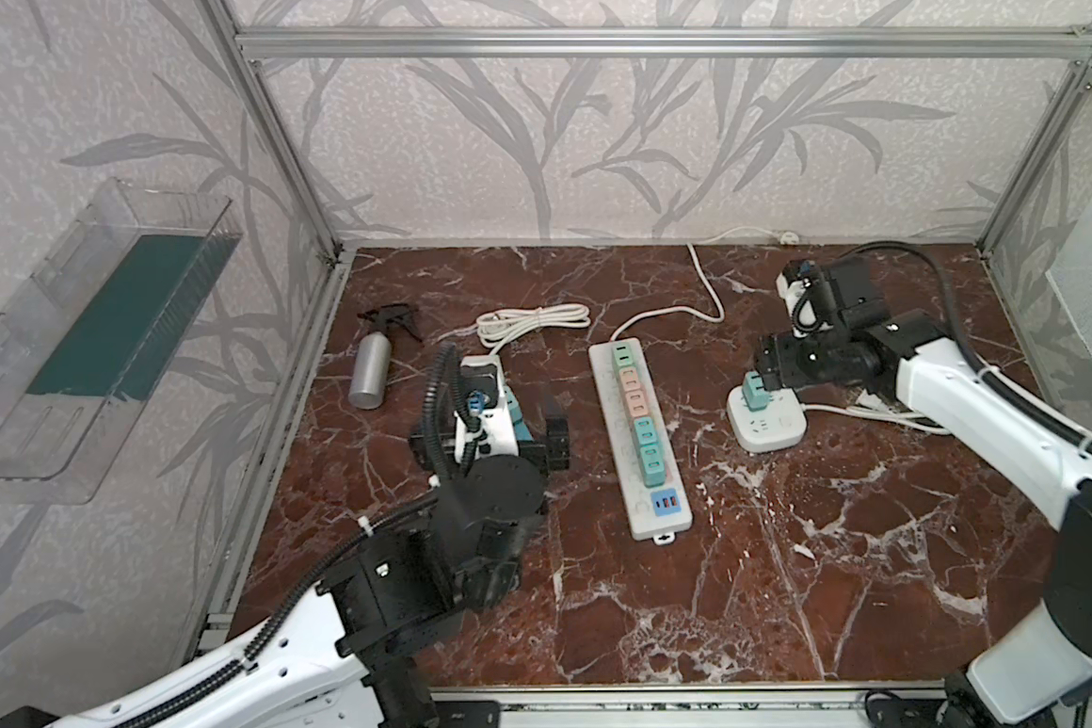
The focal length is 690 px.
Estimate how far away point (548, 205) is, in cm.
123.6
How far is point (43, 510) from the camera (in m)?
0.684
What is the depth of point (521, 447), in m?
0.605
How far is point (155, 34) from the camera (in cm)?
84.1
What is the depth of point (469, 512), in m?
0.480
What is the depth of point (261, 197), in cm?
108.3
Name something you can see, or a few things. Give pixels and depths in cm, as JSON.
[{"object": "long white power strip", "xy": [656, 514], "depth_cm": 89.7}, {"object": "silver spray bottle", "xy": [368, 381], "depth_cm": 102.4}]
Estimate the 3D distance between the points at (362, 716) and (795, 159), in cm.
97.3
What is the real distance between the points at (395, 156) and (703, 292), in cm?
56.0
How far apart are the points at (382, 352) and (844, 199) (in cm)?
82.6
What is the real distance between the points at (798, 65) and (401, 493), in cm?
83.7
